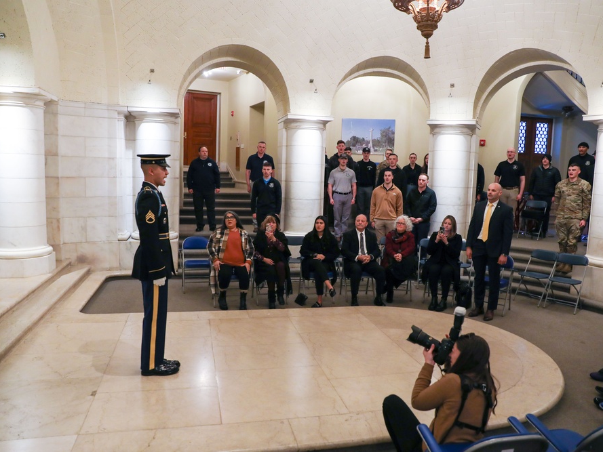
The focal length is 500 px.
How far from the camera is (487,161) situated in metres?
11.7

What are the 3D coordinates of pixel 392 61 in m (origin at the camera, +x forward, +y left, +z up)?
(8.17, -1.47, 2.68)

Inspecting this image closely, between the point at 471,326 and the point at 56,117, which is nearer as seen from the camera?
the point at 471,326

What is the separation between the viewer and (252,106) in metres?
12.2

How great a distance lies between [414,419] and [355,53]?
6.55 meters

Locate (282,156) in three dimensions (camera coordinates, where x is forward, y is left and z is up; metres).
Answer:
(8.21, 0.31, 1.13)

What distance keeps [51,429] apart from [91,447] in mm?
370

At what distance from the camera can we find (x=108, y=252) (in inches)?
286

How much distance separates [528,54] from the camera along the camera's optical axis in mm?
7709

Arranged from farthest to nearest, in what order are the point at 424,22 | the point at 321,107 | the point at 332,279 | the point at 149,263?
1. the point at 321,107
2. the point at 332,279
3. the point at 424,22
4. the point at 149,263

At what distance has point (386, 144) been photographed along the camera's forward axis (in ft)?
37.2

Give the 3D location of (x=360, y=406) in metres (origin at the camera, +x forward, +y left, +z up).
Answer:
(3.43, -0.40, -1.24)

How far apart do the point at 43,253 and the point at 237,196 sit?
5012 millimetres

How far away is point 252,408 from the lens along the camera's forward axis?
3.33 meters

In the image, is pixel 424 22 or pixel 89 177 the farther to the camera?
pixel 89 177

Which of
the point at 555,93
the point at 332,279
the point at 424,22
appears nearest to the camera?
the point at 424,22

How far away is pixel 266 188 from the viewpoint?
7547mm

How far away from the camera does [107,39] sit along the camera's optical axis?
6.83 meters

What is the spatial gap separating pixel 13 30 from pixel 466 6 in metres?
6.29

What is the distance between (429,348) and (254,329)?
2882mm

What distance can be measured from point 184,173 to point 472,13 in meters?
7.84

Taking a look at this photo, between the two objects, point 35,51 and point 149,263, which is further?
point 35,51

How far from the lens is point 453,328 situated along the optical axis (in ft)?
7.43
